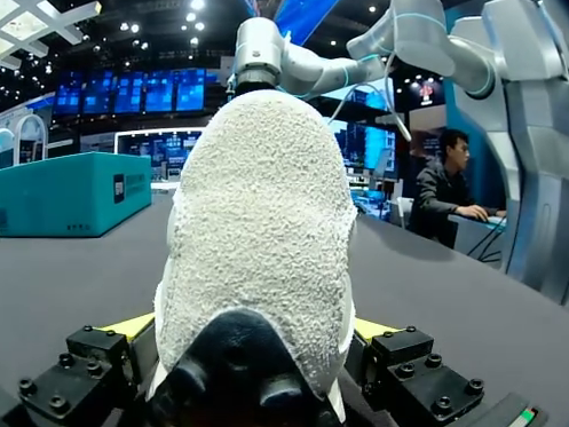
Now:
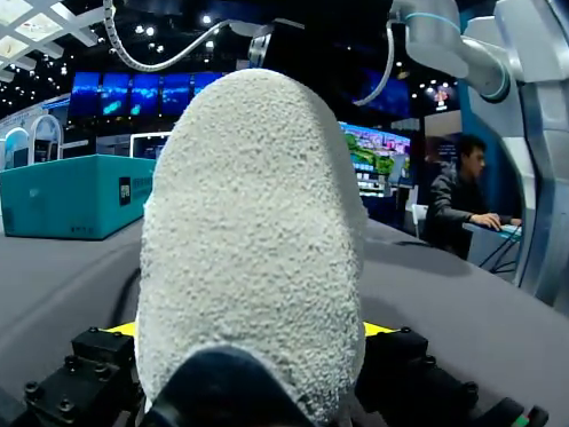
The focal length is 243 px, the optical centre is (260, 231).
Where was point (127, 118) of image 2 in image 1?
[111, 116]
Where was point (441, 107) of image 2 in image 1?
[426, 101]
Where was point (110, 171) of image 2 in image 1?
[105, 168]
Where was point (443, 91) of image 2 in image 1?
[428, 85]
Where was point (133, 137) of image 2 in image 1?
[117, 136]
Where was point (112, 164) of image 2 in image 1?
[107, 161]
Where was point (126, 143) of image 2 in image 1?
[110, 142]
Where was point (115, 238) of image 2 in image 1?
[111, 235]
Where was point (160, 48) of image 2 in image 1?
[145, 45]
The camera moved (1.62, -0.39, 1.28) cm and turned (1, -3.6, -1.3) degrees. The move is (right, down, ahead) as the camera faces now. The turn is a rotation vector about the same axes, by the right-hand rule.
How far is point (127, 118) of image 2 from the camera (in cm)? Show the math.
Match in image 1: (111, 116)
Lens distortion: too large to triangulate
Depth by eye ≈ 429.9 cm
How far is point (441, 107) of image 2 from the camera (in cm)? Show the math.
Match in image 1: (426, 101)
Lens distortion: too large to triangulate
Depth by eye ≈ 331.4 cm
